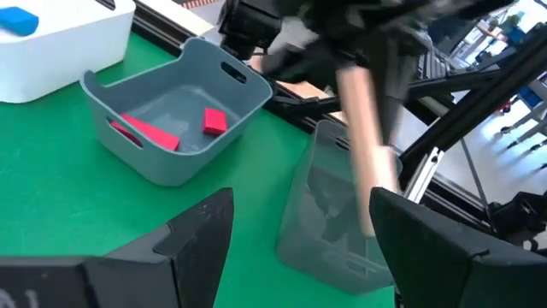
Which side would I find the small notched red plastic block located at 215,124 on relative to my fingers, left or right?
left
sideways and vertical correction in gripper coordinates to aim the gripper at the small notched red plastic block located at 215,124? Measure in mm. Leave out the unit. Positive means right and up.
[-91, -30]
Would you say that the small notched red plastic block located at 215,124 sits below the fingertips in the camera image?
no
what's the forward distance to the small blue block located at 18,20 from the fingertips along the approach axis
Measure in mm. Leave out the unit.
272
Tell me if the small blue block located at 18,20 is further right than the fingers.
no
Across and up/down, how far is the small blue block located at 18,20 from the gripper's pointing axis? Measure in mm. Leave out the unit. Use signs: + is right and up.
[-324, 96]
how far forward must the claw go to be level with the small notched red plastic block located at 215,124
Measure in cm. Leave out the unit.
26.5
